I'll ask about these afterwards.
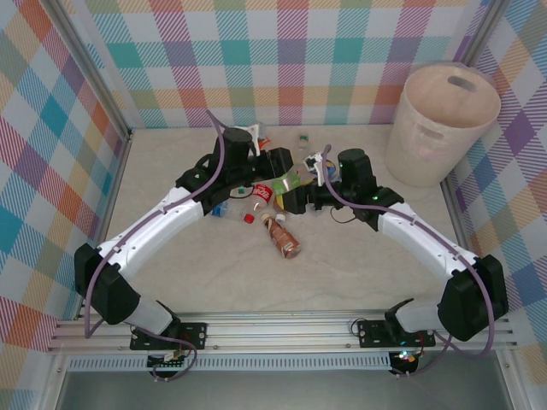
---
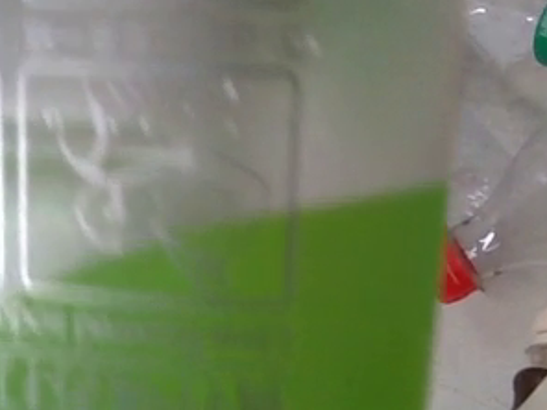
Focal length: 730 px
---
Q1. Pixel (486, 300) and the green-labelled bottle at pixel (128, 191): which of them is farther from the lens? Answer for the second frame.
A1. pixel (486, 300)

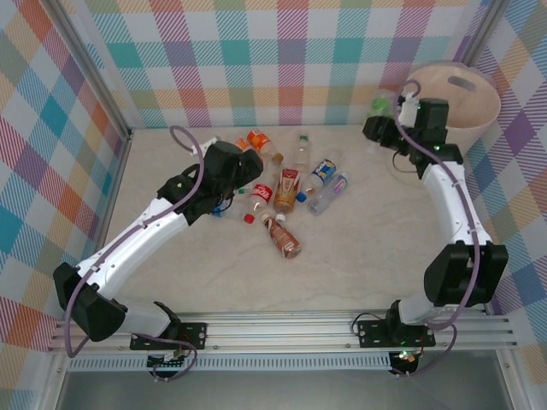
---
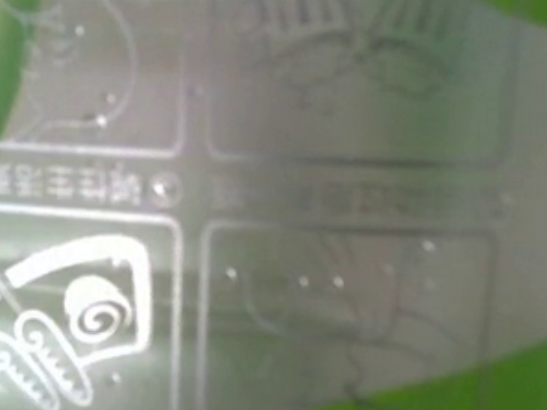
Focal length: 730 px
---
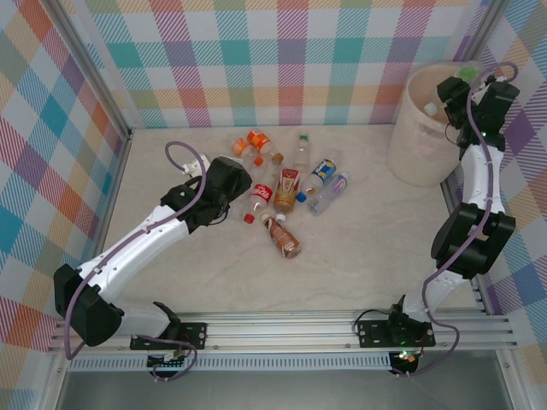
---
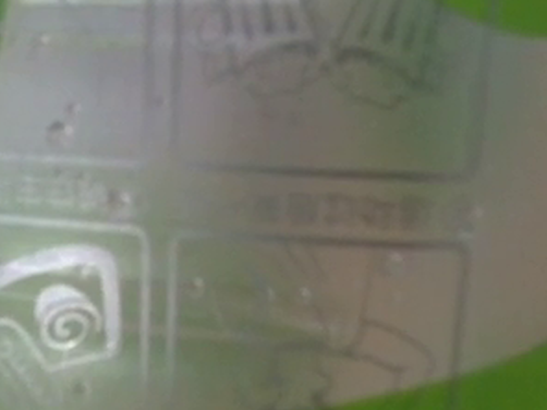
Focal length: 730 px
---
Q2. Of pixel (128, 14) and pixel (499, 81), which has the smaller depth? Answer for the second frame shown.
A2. pixel (128, 14)

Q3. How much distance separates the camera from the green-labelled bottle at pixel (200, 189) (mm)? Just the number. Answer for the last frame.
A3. 53

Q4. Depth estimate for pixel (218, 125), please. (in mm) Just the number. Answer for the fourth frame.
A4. 55

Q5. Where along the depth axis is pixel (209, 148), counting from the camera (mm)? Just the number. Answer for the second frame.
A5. 49

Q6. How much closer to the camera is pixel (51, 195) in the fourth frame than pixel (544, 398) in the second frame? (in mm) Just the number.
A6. 220

